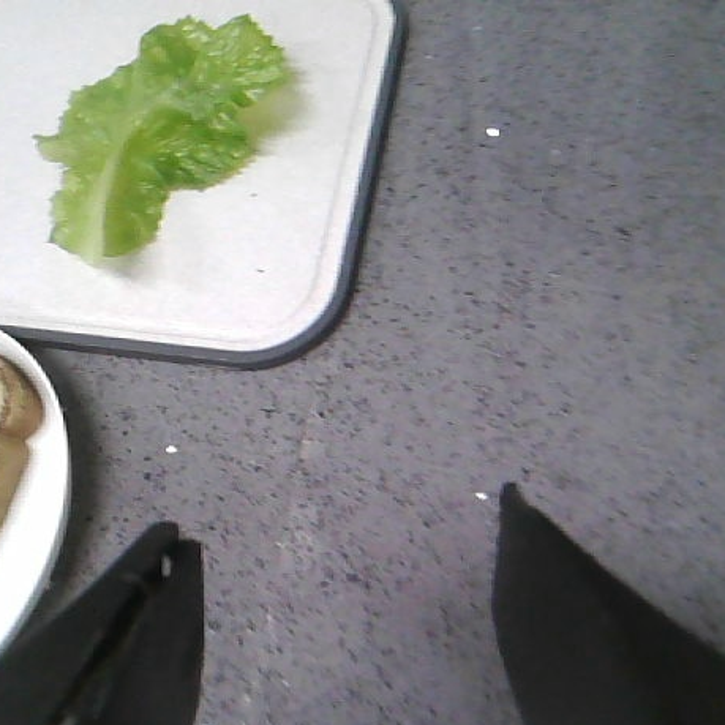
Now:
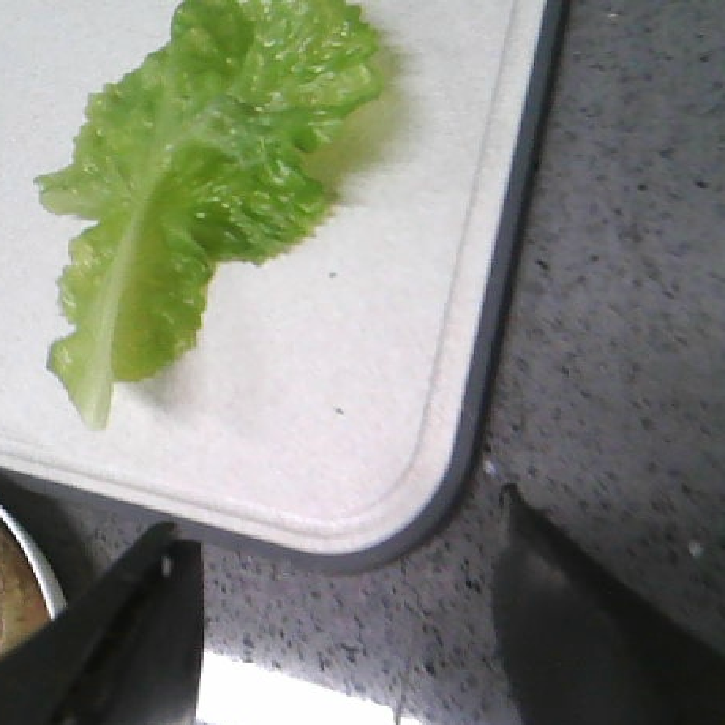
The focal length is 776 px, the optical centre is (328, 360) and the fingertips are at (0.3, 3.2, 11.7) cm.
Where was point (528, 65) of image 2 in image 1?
[379, 79]
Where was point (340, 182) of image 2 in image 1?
[258, 142]
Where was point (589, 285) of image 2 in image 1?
[419, 199]
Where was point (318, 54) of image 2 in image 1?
[244, 62]
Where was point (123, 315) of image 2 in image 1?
[108, 209]
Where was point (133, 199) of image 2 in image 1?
[112, 145]
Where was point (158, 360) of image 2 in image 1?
[130, 246]
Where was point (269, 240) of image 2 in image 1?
[209, 174]
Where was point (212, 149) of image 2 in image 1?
[174, 110]
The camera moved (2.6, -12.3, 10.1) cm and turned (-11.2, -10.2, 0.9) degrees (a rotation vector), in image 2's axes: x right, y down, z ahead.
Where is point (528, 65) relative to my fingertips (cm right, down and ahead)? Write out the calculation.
In image 1: (379, 79)
Lens distortion: small
Corrected for the turn = (379, 79) rotated by (11.2, 10.2, -0.9) degrees = (527, -122)
Shift in y = -122 − 65 = -187 px
Pixels from centre = -122 − 360 = -482 px
Depth = (focal length × move down − pixels from centre × move ahead) / shift = (776 × (-12.3) − (-482) × 10.1) / (-187) = (-9544.8 − (-4868.2)) / (-187) = -4676.6 / (-187) = 25.0 cm
Right of the camera = (x − centre x) × depth / focal length = (528 − 328) × 25.0 / 776 = 6.4 cm
Down from the camera = (y − centre y) × depth / focal length = (65 − 360) × 25.0 / 776 = -9.5 cm
From the fingertips = (right, down, depth) − fingertips = (6.4, -9.5, 25.0) − (0.3, 3.2, 11.7) = (6.1, -12.7, 13.3) cm
Would the fingertips close on that exact spot? no
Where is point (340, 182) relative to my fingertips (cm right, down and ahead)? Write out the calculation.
In image 1: (258, 142)
Lens distortion: small
Corrected for the turn = (258, 142) rotated by (11.2, 10.2, -0.9) degrees = (392, -34)
Shift in y = -34 − 182 = -216 px
Pixels from centre = -34 − 360 = -394 px
Depth = (focal length × move down − pixels from centre × move ahead) / shift = (776 × (-12.3) − (-394) × 10.1) / (-216) = (-9544.8 − (-3979.4)) / (-216) = -5565.4 / (-216) = 25.8 cm
Right of the camera = (x − centre x) × depth / focal length = (340 − 328) × 25.8 / 776 = 0.4 cm
Down from the camera = (y − centre y) × depth / focal length = (182 − 360) × 25.8 / 776 = -5.9 cm
From the fingertips = (right, down, depth) − fingertips = (0.4, -5.9, 25.8) − (0.3, 3.2, 11.7) = (0.1, -9.1, 14.1) cm
Would the fingertips close on that exact spot? no
